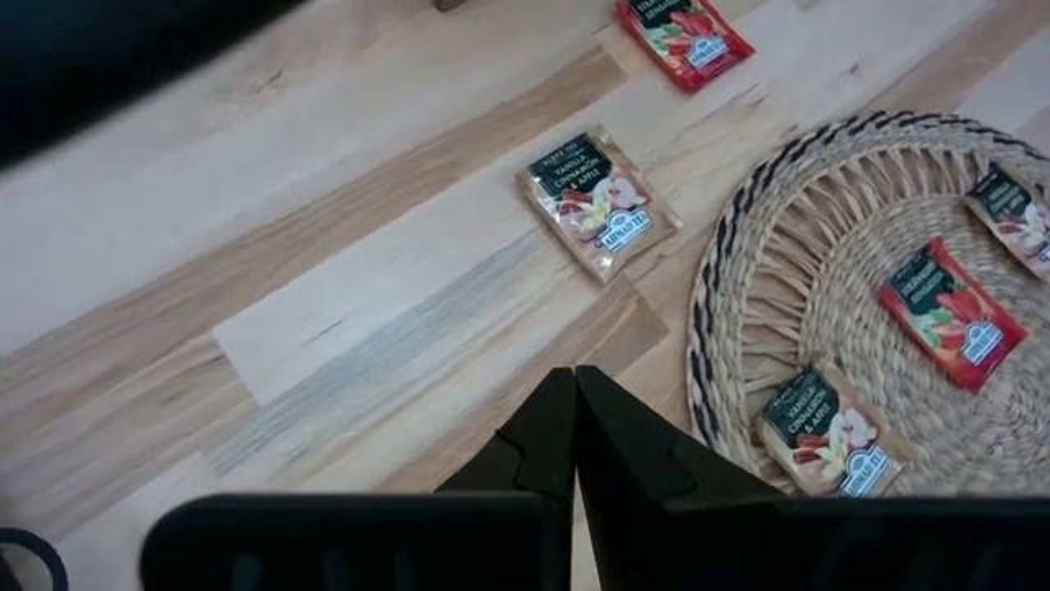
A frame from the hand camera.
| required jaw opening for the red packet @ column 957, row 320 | 71 mm |
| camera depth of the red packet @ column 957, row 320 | 292 mm |
